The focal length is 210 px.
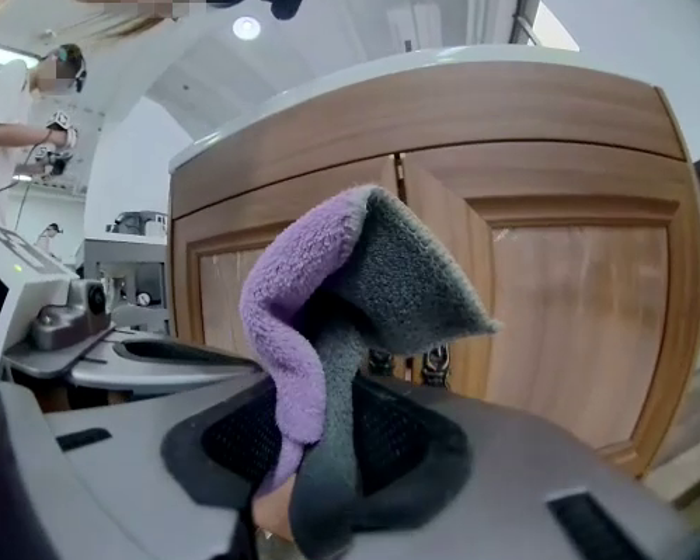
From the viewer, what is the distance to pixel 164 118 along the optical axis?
7.303 feet

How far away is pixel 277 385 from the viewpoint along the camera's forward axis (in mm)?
81

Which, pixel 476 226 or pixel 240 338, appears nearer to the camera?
pixel 476 226

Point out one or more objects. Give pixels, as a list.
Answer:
- person (14, 114)

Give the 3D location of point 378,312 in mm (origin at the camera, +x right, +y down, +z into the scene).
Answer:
(13, 15, 100)

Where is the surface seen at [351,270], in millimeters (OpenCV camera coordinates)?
(1, -4, 93)

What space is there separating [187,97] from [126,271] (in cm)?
482.6

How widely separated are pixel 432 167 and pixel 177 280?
0.29 meters

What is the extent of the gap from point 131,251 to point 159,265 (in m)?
0.15

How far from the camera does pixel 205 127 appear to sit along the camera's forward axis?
3518 millimetres

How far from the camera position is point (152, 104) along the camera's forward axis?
189.5 centimetres

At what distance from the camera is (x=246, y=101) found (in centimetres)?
366.2

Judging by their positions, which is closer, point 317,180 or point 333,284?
point 333,284

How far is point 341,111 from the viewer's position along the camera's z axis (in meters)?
0.14

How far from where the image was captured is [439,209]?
0.12m

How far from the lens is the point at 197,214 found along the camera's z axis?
193mm

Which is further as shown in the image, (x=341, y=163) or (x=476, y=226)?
(x=341, y=163)
